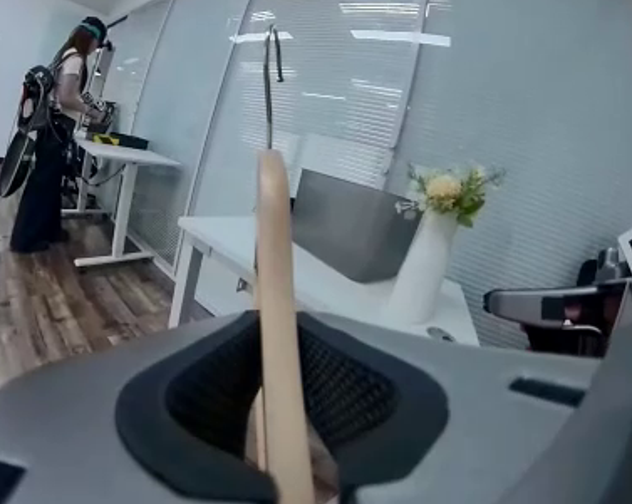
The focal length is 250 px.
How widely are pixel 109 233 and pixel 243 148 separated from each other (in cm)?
155.1

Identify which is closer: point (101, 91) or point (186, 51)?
point (186, 51)

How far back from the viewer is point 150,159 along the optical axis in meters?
1.29

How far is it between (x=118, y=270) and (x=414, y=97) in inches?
79.83

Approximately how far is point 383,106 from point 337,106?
214 mm

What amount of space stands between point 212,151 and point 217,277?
0.79 meters

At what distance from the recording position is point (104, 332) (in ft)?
3.31

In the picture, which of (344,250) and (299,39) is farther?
(299,39)

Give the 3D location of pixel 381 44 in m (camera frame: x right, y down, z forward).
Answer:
(0.341, -0.928, 0.911)

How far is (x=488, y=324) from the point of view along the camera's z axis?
0.97m

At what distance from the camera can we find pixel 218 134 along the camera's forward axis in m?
1.35

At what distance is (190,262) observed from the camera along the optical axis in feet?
2.34

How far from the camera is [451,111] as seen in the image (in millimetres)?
877

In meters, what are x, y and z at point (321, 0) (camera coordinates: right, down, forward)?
(0.082, -1.344, 0.955)

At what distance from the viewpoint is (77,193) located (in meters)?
1.86

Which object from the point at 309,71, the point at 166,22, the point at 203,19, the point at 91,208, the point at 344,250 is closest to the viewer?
the point at 344,250

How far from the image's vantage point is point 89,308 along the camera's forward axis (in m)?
1.06

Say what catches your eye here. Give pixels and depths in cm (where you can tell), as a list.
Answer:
- hanger (272, 270)
- grey container (352, 230): 65.9 cm
